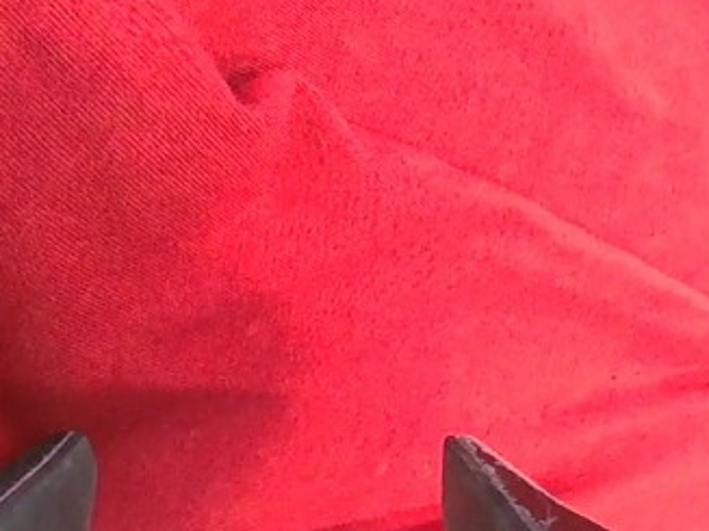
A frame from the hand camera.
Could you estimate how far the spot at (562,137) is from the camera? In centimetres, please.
20.6 cm
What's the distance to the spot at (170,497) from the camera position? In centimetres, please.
15.6 cm
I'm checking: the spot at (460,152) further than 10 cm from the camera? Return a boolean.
true
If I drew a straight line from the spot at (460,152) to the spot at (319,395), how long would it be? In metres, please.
0.060 m
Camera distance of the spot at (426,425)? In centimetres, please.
19.1 cm
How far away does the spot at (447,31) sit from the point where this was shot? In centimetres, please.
17.6 cm
